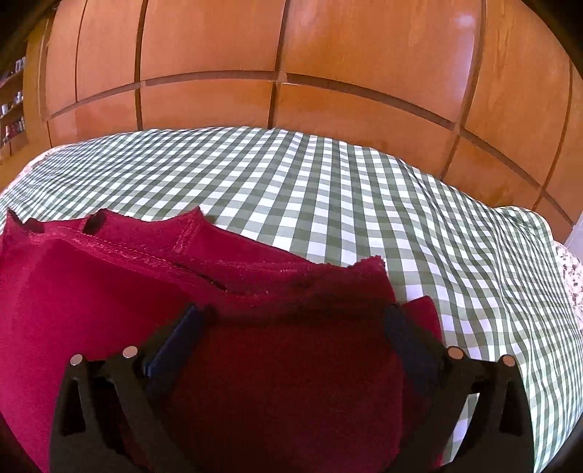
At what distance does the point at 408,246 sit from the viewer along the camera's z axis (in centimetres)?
20.0

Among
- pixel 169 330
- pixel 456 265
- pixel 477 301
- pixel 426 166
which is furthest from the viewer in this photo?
pixel 426 166

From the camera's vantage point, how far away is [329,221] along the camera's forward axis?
22.5 centimetres

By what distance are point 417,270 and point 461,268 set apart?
0.284 ft

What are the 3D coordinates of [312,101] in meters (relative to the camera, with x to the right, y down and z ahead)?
(0.049, -0.287, 0.379)

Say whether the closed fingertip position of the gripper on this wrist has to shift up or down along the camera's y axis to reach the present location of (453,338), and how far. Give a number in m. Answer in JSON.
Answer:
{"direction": "down", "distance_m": 0.034}

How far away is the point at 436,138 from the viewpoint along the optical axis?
1.181 feet

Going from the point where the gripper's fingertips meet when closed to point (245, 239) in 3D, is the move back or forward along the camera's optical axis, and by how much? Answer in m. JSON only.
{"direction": "forward", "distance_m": 0.048}

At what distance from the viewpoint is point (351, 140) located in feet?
1.355

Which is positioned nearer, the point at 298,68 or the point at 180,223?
the point at 180,223

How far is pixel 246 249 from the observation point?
0.553ft

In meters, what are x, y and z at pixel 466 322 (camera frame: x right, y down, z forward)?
(0.155, 0.066, 0.140)

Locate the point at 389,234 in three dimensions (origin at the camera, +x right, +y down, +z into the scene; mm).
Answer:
(104, -12, 214)

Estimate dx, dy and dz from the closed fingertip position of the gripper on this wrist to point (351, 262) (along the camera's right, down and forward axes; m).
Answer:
(0.052, -0.023, 0.055)

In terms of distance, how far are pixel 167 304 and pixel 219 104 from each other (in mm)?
461

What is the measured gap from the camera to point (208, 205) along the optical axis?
22.7cm

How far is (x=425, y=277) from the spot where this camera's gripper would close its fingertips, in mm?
126

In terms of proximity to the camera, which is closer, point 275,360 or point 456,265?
point 275,360

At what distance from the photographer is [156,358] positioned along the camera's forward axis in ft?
0.209

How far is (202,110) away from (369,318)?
20.60 inches

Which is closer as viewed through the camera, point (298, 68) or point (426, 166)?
point (298, 68)

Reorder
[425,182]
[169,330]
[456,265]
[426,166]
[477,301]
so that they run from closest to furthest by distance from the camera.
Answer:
[169,330]
[477,301]
[456,265]
[425,182]
[426,166]

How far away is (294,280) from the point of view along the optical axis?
0.137 meters

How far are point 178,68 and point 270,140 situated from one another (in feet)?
1.019

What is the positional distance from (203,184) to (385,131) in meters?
0.364

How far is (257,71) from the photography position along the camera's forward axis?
0.353 m

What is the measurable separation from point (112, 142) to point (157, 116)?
0.138 meters
